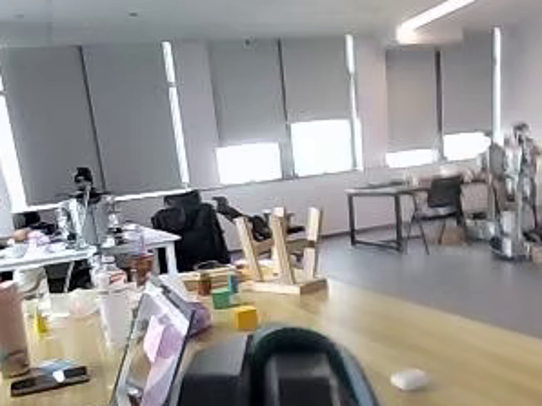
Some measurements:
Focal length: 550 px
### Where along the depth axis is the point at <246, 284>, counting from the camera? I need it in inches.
57.2in

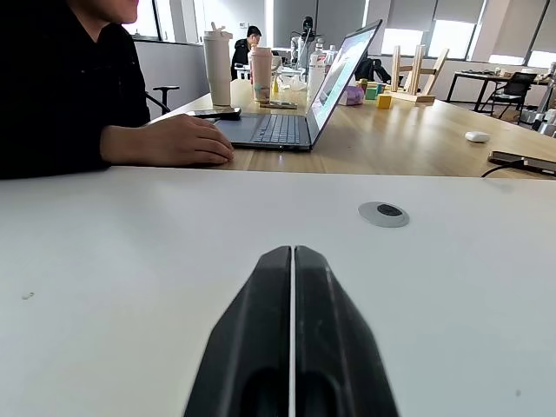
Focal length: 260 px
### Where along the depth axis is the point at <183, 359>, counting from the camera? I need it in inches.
6.2in

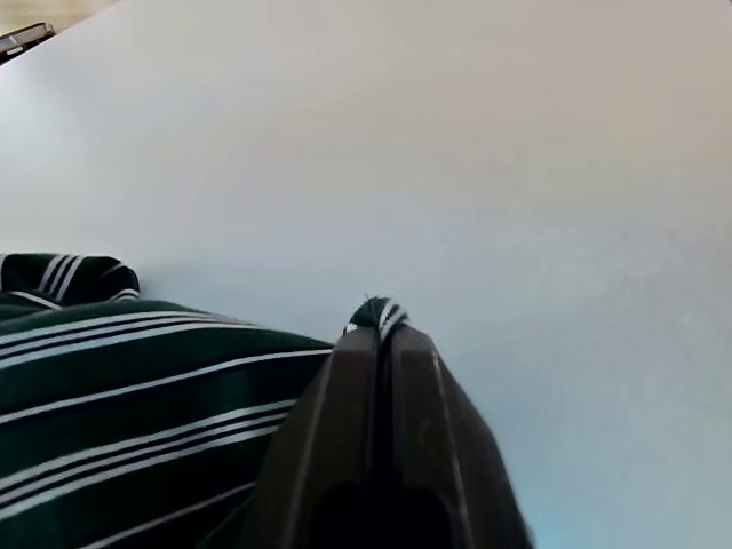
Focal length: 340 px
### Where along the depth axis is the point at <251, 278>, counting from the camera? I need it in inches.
6.5in

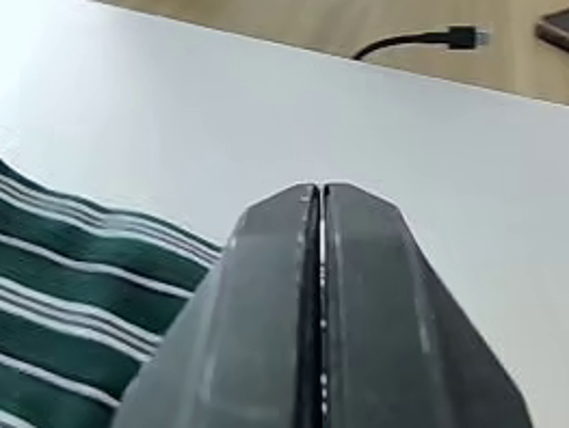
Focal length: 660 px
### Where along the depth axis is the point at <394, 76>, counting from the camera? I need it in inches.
13.7in

